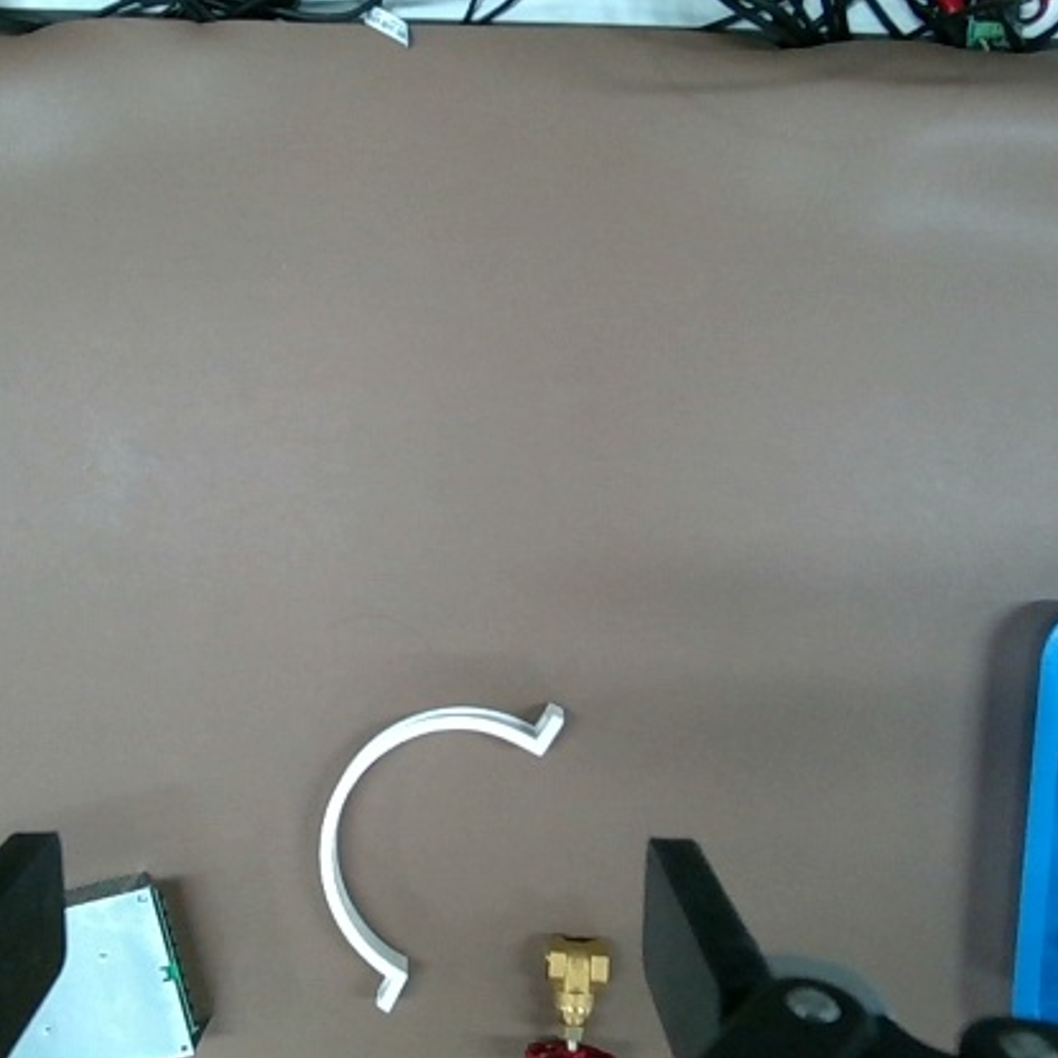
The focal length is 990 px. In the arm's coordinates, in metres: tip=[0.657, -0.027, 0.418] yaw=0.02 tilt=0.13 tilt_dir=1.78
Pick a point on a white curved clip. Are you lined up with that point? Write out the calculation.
White curved clip: at (536, 738)
Going straight down, the gripper lands at: (419, 652)
Offset right in the image: about 0.066 m
Offset up in the image: about -0.047 m
Image right, in the arm's axes = (cos(yaw), sin(yaw)) = (cos(0.02), sin(0.02)) = (1.000, 0.020)
Image up, in the arm's axes = (-sin(yaw), cos(yaw)) = (-0.020, 1.000)
Move = offset right * image right + offset up * image up = 0.066 * (1.000, 0.020) + (-0.047) * (-0.020, 1.000) = (0.067, -0.046) m
Goal = tip + move = (0.657, -0.027) + (0.067, -0.046) = (0.724, -0.073) m
Distance to move = sqrt(0.067^2 + (-0.046)^2) = 0.081 m
Lined up (within 0.02 m)? 0.081 >= 0.02, so no
